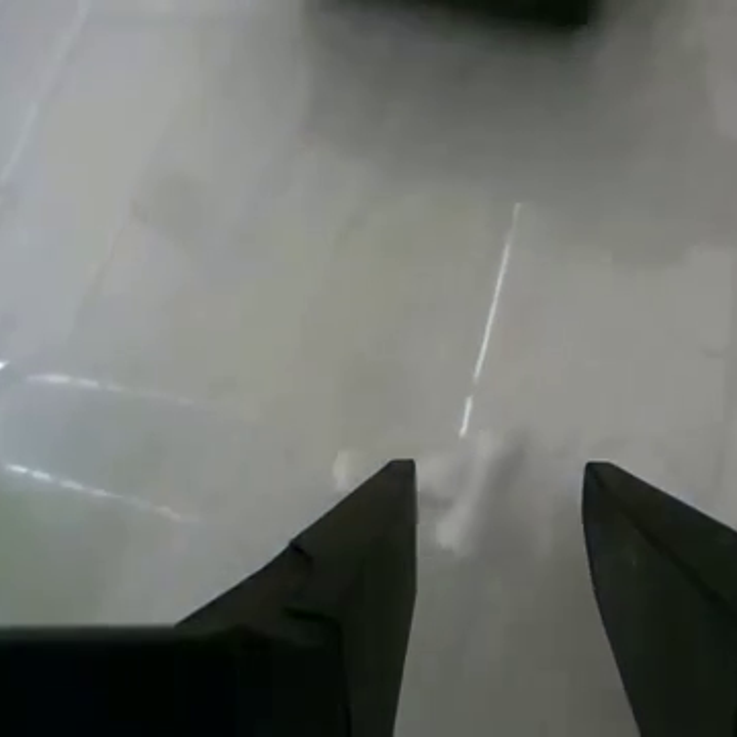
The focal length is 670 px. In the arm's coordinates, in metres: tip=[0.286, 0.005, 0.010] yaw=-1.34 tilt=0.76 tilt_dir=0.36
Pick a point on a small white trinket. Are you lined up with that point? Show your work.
Small white trinket: at (467, 488)
Going straight down, the gripper lands at: (506, 508)
Error right in the picture ~ -0.007 m
Error up in the picture ~ 0.005 m
Picture right, in the arm's axes = (cos(yaw), sin(yaw)) = (cos(-1.34), sin(-1.34)) = (0.229, -0.973)
Picture up, in the arm's axes = (-sin(yaw), cos(yaw)) = (0.973, 0.229)
Move = error right * picture right + error up * picture up = -0.007 * (0.229, -0.973) + 0.005 * (0.973, 0.229) = (0.003, 0.008) m
New position = tip + move = (0.286, 0.005) + (0.003, 0.008) = (0.289, 0.013) m
Length of the move = sqrt(0.003**2 + 0.008**2) = 0.009 m
Lined up (within 0.02 m)? 0.009 < 0.02, so yes
